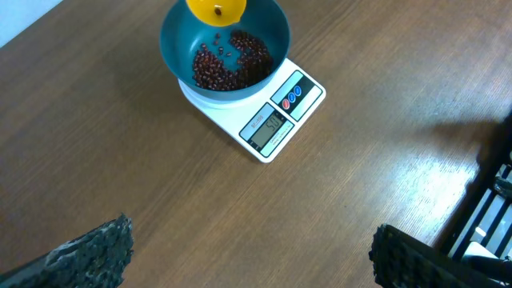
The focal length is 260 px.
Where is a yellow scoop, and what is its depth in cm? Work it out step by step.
Location: (219, 12)
Opposite edges: (193, 13), (242, 13)
Size in pixels = 242 - 193 = 49 px
Physical size ≈ 5.5 cm
Distance from the camera = focal length × physical size / size in pixels = 260 × 5.5 / 49 = 29.2 cm
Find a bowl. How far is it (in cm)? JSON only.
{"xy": [186, 32], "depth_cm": 37.8}
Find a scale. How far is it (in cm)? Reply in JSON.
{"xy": [262, 119], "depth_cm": 39.1}
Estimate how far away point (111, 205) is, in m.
0.377
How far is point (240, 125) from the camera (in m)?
0.387
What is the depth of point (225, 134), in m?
0.406
